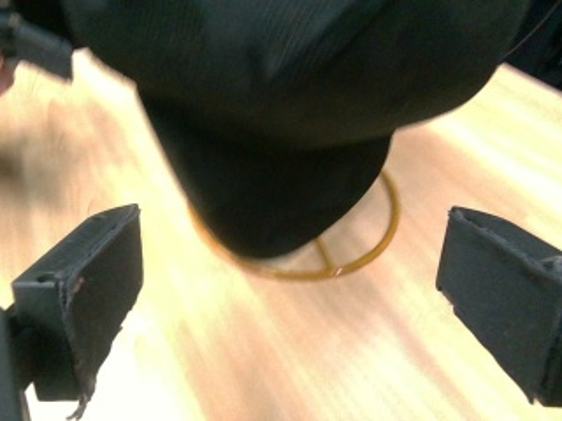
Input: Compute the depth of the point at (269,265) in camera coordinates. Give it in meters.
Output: 0.250 m.
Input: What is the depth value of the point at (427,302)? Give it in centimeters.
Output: 24.4 cm.
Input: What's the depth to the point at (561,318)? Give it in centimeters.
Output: 6.6 cm.
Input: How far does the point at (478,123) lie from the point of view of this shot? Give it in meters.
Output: 0.384 m.
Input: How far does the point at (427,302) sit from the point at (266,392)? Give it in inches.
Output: 4.5 in.
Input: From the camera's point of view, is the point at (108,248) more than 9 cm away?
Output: No.
